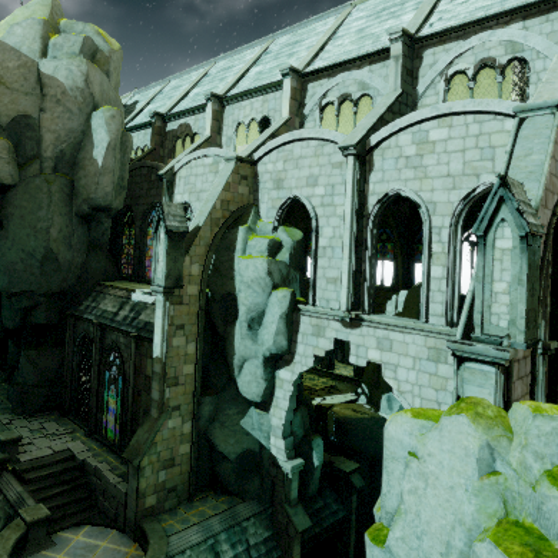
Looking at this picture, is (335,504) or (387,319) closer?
(387,319)

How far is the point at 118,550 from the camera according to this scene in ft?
56.4

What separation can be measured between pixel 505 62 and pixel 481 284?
38.0 feet

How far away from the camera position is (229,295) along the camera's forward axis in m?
19.8

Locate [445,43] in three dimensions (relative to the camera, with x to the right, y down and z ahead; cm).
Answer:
(662, -960, 1896)

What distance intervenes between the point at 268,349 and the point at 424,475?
31.5 ft

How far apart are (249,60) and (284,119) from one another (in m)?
9.52

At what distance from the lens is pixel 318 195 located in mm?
18865

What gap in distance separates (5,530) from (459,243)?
60.8 ft

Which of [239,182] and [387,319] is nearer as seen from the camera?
[387,319]

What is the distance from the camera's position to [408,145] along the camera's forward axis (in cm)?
1645

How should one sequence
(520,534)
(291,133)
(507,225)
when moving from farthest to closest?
(291,133), (507,225), (520,534)

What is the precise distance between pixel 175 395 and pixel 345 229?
943 centimetres

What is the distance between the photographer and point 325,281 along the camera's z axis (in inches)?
737

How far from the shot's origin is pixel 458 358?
425 inches

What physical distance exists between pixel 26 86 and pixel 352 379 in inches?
1143

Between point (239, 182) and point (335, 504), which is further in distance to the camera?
point (335, 504)

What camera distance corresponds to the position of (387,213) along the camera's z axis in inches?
1266

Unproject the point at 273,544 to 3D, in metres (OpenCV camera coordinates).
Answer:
(-0.39, 10.74, 19.92)

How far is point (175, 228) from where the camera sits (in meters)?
17.8

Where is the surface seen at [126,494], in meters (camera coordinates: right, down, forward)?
(-6.10, 8.41, 18.12)

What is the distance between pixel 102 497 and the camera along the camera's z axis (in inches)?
761

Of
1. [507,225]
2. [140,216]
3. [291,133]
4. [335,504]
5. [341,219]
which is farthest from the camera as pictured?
[140,216]
